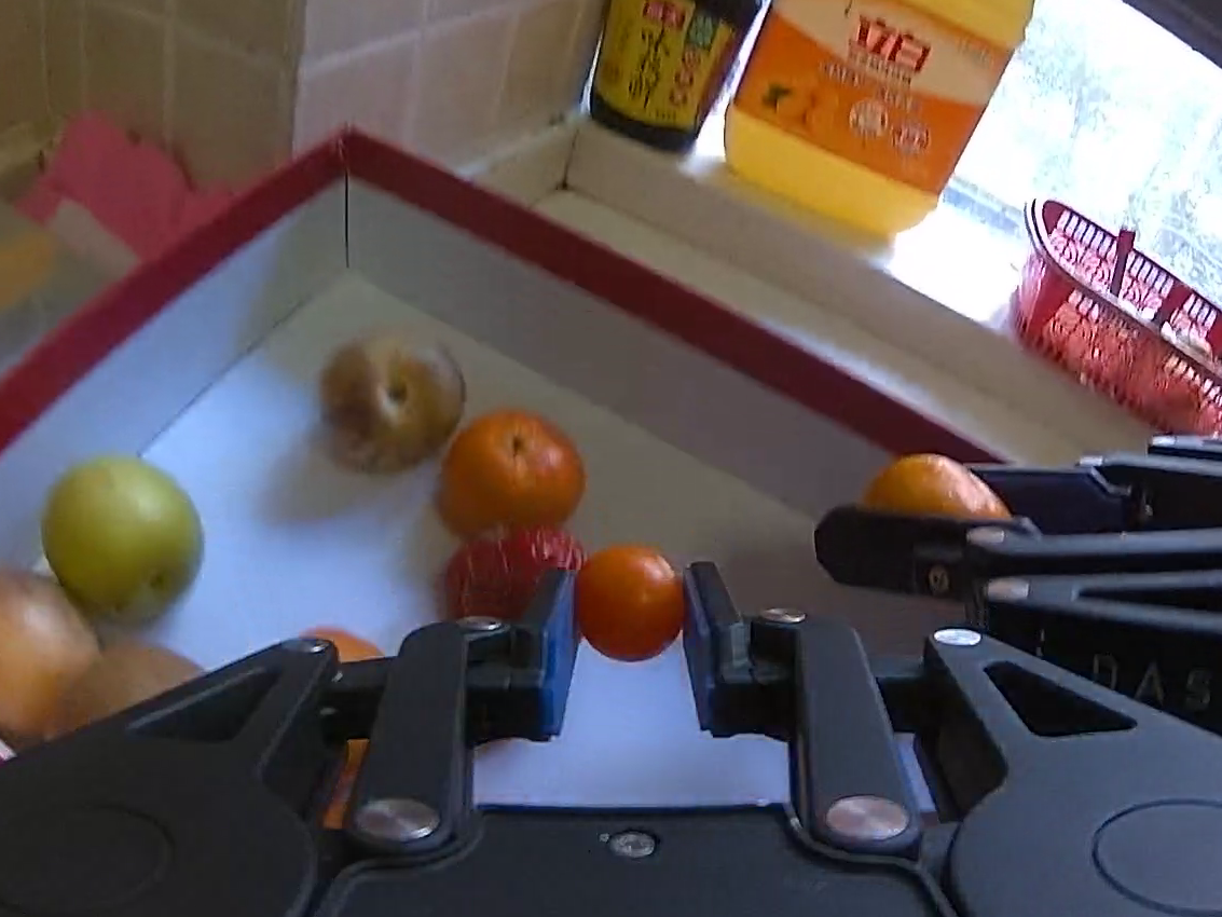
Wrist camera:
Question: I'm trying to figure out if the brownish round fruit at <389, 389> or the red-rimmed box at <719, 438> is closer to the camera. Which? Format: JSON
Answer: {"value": "brownish round fruit"}

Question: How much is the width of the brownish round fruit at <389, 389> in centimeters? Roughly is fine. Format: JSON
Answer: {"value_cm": 4}

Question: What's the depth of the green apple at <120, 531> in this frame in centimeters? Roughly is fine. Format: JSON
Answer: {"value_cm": 17}

